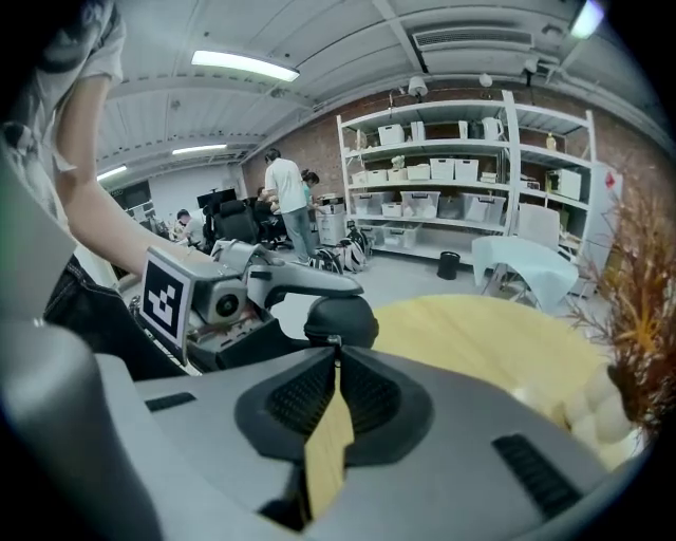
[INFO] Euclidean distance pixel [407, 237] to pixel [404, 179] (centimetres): 68
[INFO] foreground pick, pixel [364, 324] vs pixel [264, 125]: pixel [364, 324]
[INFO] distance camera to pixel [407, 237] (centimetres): 177
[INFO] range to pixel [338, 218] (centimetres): 263
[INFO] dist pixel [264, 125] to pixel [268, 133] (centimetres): 42
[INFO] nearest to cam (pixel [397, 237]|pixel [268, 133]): pixel [397, 237]
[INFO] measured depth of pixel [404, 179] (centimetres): 161
